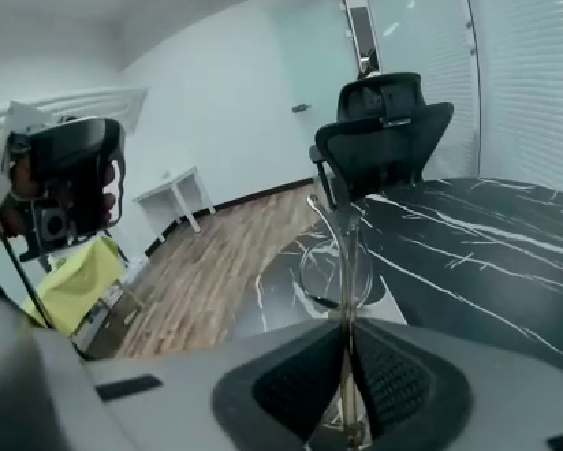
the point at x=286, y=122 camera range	2.34 m.
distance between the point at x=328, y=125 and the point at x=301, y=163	2.02 m.
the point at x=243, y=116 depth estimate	2.37 m.
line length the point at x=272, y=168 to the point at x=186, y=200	1.31 m.
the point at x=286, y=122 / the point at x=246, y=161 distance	0.70 m.
